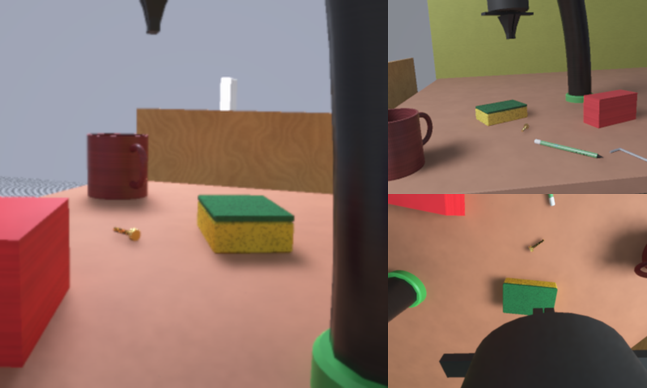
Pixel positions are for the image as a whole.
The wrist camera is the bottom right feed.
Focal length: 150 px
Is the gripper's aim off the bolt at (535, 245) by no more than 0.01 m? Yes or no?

No.

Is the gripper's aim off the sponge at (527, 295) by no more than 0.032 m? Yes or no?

No.

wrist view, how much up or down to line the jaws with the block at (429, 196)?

Up by 0.097 m.

